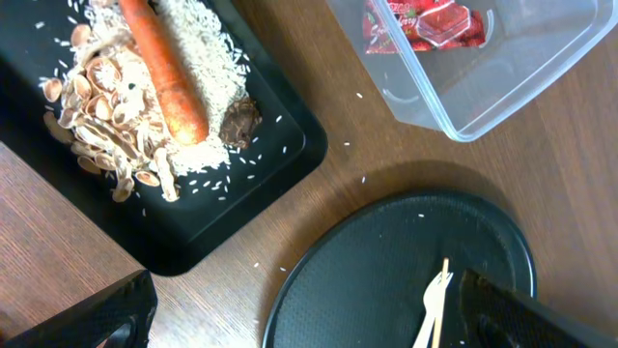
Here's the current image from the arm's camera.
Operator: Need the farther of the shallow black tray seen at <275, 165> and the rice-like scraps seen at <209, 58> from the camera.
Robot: shallow black tray
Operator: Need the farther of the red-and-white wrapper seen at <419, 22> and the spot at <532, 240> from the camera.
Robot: spot at <532, 240>
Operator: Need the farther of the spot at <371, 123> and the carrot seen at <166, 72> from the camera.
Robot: spot at <371, 123>
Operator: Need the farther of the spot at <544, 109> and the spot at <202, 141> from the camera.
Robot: spot at <544, 109>
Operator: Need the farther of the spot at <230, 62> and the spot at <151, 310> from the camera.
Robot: spot at <230, 62>
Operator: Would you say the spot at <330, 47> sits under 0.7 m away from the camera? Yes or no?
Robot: yes
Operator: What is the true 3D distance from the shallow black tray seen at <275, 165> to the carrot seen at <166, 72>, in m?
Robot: 0.122
